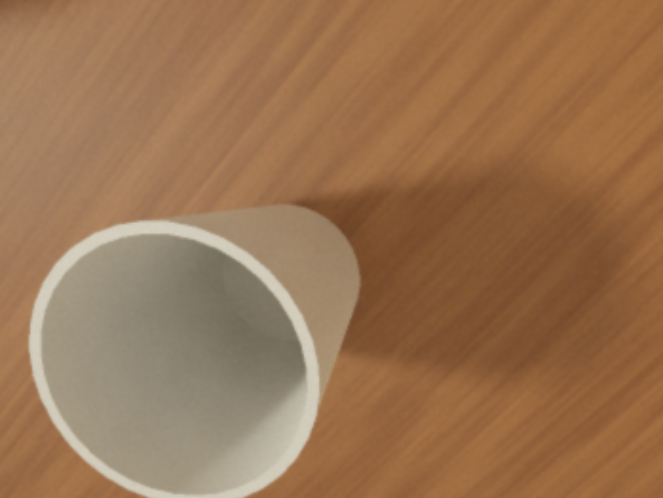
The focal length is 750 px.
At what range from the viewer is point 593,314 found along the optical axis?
0.848 feet

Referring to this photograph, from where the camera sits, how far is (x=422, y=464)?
0.289m

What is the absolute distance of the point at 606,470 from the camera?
27.0 cm

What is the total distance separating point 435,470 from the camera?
288mm

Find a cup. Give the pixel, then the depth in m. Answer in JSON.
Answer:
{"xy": [194, 346], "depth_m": 0.263}

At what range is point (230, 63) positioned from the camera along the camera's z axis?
0.898 ft

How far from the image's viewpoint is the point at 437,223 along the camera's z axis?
0.874ft
